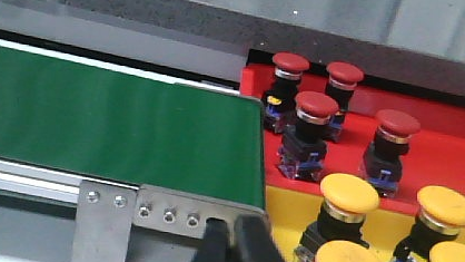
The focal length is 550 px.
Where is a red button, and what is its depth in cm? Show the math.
Position in the image: (395, 122)
Endpoints: (376, 117), (419, 128)
Apparent span = sqrt((419 - 376)^2 + (128 - 117)^2) = 44 px
Physical span: about 3.6 cm
Depth = focal length * physical span / apparent span = 550 * 3.6 / 44 = 45.0 cm
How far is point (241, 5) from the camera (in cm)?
62.6
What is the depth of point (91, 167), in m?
0.324
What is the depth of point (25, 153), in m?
0.322
